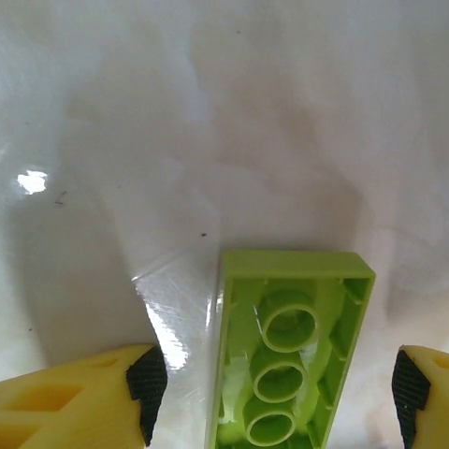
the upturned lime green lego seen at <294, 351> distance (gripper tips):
1.1 centimeters
